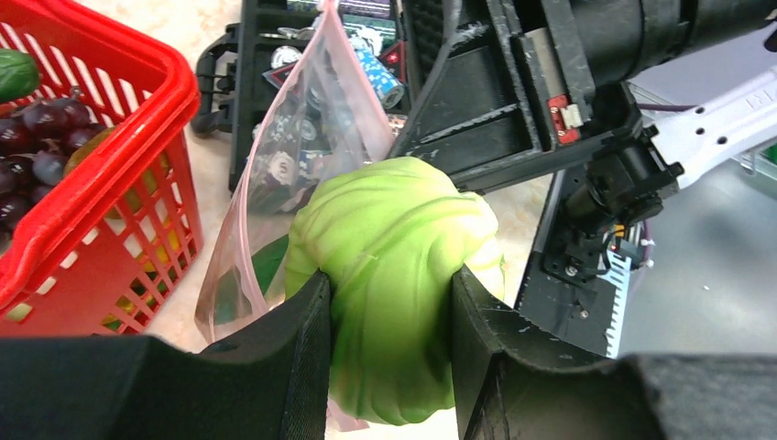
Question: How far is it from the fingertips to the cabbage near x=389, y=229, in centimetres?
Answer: 2.7

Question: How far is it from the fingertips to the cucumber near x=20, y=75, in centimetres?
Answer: 27.5

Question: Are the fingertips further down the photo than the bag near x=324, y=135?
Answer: yes

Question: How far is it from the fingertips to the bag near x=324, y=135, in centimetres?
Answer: 8.9

